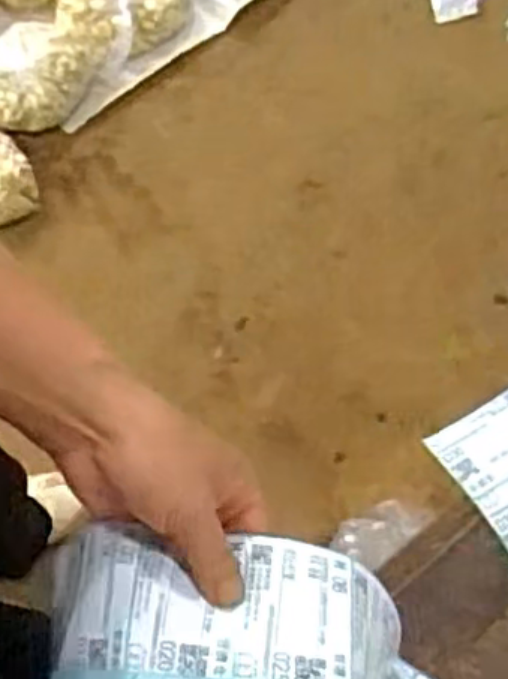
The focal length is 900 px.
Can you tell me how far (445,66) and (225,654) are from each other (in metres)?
1.270

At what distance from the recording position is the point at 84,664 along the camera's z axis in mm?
417

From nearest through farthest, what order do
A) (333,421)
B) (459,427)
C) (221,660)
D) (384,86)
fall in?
1. (221,660)
2. (459,427)
3. (333,421)
4. (384,86)

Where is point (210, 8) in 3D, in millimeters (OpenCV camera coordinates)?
(-70, -518, 1429)

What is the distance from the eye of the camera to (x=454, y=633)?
52.0 cm

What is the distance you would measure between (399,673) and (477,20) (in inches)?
49.23

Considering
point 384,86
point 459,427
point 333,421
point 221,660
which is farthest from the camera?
point 384,86

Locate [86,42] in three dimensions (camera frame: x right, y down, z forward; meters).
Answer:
(-0.253, -0.444, 1.351)

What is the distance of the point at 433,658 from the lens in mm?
516

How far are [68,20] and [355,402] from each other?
724mm

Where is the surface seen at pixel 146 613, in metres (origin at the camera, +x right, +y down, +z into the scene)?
(-0.050, 0.128, 0.411)

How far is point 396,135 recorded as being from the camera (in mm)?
1445

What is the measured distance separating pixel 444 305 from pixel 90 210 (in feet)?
1.816

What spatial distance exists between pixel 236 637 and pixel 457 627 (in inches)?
6.98

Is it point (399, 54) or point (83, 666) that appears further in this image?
point (399, 54)

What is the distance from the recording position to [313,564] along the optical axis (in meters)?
0.426

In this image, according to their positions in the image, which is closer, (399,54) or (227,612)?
(227,612)

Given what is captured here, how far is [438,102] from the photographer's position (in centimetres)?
146.7

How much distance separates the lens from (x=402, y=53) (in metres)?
1.476

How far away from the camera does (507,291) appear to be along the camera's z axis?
1390 mm

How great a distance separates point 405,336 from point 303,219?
23.5 cm

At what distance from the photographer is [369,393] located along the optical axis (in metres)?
1.335

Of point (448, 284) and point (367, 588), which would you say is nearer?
point (367, 588)
